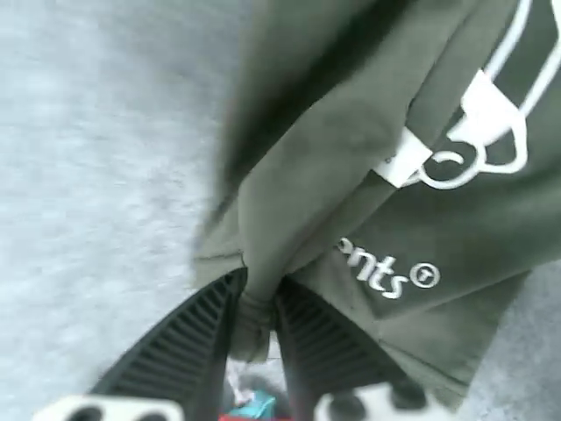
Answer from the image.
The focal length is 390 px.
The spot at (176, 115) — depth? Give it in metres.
0.21
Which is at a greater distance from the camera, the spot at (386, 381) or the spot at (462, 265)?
spot at (462, 265)
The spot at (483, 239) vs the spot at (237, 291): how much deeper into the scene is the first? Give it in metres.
0.06
